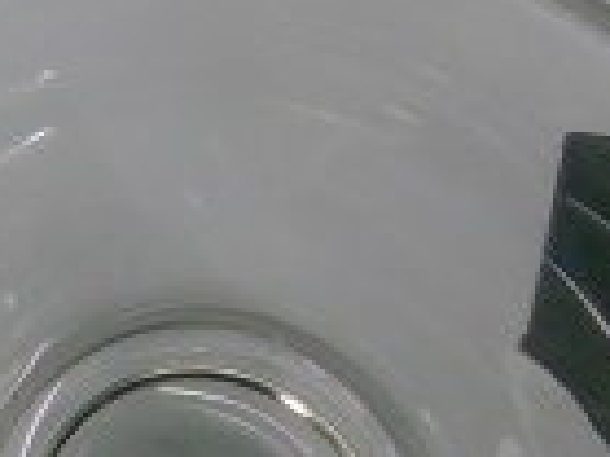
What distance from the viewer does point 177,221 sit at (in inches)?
5.91

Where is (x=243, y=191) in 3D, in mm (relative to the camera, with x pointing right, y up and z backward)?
(-10, 6, -153)

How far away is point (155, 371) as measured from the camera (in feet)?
0.455

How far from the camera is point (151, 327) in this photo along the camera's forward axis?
0.470 feet

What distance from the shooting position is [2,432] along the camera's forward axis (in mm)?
127

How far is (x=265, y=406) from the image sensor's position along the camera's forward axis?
0.454 feet

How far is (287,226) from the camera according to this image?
154mm

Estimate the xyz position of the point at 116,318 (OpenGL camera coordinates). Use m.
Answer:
(-0.028, -0.013, -0.142)

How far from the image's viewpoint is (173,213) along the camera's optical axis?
5.91 inches

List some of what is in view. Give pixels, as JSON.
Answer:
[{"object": "clear glass", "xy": [300, 327]}]

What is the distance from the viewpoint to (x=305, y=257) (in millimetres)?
152

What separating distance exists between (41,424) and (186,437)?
20 millimetres
